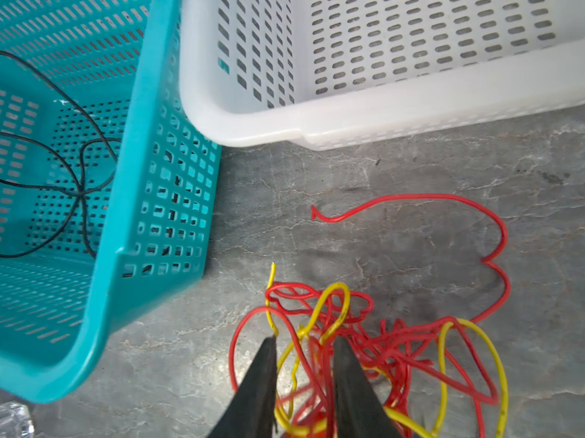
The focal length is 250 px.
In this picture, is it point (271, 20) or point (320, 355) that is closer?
point (320, 355)

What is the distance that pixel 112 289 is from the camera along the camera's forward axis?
11.1cm

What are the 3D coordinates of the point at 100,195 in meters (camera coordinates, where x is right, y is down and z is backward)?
(-0.209, -0.025, -0.278)

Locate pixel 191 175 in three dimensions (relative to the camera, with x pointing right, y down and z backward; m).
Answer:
(-0.073, -0.030, -0.182)

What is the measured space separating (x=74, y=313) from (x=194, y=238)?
0.275 ft

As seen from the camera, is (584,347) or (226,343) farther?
(226,343)

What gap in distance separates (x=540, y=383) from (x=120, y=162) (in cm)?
25.3

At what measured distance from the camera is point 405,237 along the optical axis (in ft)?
0.569

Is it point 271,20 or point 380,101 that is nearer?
point 380,101

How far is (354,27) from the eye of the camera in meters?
0.204

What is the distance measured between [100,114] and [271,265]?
0.279 metres

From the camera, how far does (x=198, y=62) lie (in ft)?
0.397

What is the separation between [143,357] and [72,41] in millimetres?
293

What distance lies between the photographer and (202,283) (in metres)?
0.223

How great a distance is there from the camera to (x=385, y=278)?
0.571 ft

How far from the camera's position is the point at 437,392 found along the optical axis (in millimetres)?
154

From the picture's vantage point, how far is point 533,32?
0.519 ft
